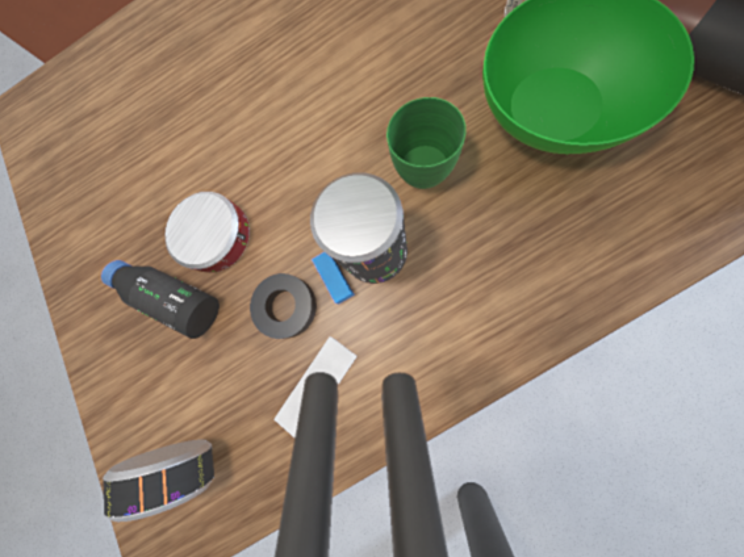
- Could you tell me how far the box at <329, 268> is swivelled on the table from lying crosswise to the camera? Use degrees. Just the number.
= 60
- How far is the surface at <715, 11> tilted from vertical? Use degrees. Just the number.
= 72
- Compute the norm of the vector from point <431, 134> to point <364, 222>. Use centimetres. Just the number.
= 16
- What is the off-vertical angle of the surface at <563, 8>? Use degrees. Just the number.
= 19
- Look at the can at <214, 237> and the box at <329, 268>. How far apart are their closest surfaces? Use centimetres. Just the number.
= 8
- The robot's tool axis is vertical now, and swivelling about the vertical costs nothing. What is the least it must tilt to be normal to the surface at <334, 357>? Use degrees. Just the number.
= 0
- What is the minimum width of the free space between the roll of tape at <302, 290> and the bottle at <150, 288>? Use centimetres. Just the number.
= 4
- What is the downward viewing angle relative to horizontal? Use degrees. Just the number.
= 79
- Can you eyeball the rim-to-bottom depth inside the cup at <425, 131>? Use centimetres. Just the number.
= 7
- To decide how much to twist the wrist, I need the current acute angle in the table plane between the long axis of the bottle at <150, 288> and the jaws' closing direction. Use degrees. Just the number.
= 24
